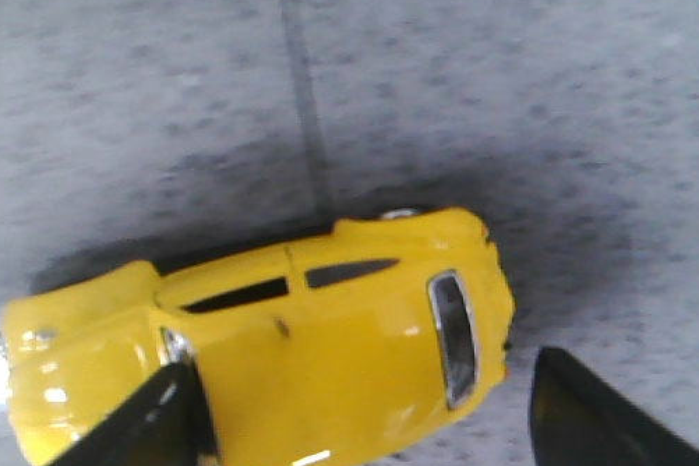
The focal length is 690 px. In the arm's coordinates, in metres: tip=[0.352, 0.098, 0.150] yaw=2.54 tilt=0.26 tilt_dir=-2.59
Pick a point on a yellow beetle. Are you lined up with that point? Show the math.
Yellow beetle: pixel (338, 345)
Going straight down, the gripper lands at: (373, 407)
Gap right in the picture ≈ -0.006 m
Gap up in the picture ≈ 0.010 m
Picture right, in the arm's axes = (cos(yaw), sin(yaw)) = (cos(2.54), sin(2.54)) = (-0.824, 0.566)
Picture up, in the arm's axes = (-sin(yaw), cos(yaw)) = (-0.566, -0.824)
Move = gap right · picture right + gap up · picture up = -0.006 · (-0.824, 0.566) + 0.010 · (-0.566, -0.824) = (-0.001, -0.012) m
Target = tip + move = (0.352, 0.098) + (-0.001, -0.012) = (0.351, 0.086) m
Distance to move = √((-0.001)² + (-0.012)²) = 0.012 m
Lined up (within 0.02 m)? 0.012 < 0.02, so yes
